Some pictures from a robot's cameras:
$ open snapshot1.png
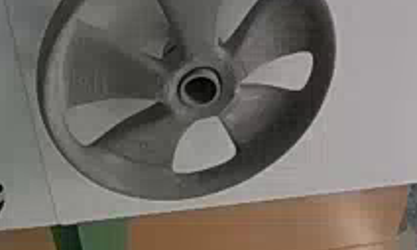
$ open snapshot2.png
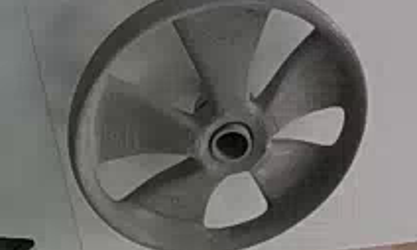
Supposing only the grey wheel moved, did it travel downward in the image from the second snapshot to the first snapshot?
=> No
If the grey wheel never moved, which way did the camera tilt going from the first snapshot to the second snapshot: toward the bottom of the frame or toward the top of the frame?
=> Toward the top of the frame
